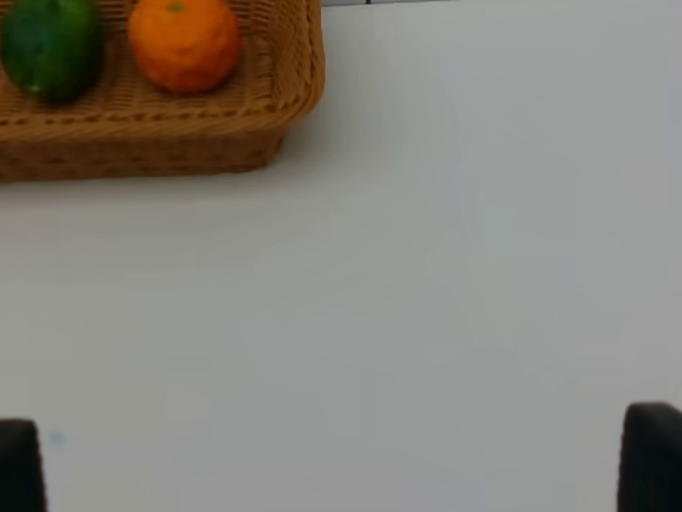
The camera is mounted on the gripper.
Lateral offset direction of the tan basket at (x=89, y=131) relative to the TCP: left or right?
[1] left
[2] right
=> 1
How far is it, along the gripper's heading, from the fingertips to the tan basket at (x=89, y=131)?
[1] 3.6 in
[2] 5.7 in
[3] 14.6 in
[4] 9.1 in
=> 3
